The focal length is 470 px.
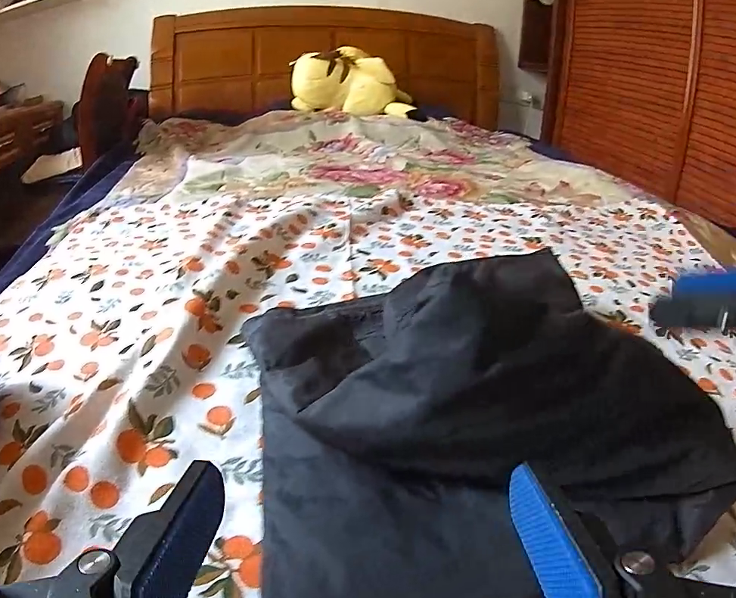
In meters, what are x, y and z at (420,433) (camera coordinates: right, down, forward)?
(0.026, 0.066, 0.222)

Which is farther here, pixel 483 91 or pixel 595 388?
pixel 483 91

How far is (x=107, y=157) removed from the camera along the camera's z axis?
1.070 metres

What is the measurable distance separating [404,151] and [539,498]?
1314 millimetres

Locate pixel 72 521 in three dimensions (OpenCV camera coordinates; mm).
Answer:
(-183, 131, 220)

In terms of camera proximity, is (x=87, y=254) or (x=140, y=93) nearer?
(x=87, y=254)

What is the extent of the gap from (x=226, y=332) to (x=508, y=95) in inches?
80.18

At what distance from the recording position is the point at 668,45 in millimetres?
1019

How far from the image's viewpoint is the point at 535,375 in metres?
0.220

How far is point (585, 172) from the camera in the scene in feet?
3.463

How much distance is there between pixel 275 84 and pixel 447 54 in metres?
0.735

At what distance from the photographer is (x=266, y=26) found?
160.3 cm

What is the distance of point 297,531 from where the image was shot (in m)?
0.209

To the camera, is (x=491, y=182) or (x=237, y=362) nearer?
(x=237, y=362)

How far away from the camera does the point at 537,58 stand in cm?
182.9

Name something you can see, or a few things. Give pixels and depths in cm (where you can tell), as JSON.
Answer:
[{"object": "bed", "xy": [136, 313], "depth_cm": 45.3}, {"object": "black garment", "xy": [453, 446]}]

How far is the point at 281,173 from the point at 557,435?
0.938m

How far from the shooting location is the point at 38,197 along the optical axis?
114.0cm
